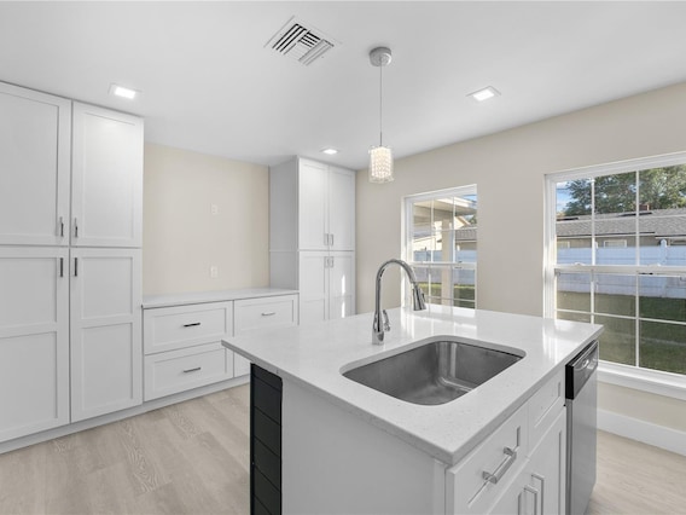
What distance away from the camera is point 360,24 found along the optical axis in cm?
175

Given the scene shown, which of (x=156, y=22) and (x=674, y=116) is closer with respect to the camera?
(x=156, y=22)

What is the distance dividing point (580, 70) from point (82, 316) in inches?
148

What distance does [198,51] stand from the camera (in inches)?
76.5

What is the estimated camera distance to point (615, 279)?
8.89 ft

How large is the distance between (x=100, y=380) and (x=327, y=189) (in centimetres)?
292

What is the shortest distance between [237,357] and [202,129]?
2181 millimetres

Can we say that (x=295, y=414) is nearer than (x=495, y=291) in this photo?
Yes

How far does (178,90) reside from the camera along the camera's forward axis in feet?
7.83

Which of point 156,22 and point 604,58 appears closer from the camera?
point 156,22

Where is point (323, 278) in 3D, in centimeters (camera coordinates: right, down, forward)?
(-25, 26, 419)

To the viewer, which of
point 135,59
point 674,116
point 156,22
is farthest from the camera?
point 674,116

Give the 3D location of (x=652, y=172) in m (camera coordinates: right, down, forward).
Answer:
(2.25, -0.62, 2.55)

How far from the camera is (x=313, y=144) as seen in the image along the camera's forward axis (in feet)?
11.6

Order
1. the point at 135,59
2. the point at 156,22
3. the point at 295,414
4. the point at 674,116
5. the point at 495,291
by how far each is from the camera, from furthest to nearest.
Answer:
the point at 495,291 → the point at 674,116 → the point at 135,59 → the point at 156,22 → the point at 295,414

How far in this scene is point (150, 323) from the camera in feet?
9.39

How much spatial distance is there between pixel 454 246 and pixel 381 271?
8.29 ft

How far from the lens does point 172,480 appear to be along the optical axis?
200 cm

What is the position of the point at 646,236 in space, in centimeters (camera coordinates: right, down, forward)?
(223, -15, 257)

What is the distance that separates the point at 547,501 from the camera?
1.27m

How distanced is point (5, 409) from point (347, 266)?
332 centimetres

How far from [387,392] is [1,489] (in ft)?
7.44

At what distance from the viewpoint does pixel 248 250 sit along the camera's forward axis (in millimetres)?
4167
